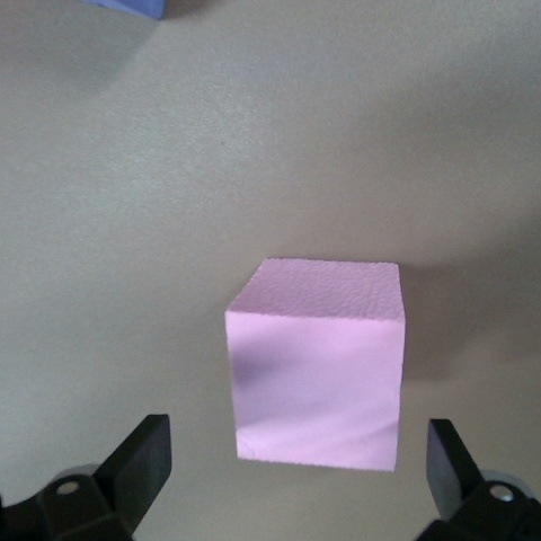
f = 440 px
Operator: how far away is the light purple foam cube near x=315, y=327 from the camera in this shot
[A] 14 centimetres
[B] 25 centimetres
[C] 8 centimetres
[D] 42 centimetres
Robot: A
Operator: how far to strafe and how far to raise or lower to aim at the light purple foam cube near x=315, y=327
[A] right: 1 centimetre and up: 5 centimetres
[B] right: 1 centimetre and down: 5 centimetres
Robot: A
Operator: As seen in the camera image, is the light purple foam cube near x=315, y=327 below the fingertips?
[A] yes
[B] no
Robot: B
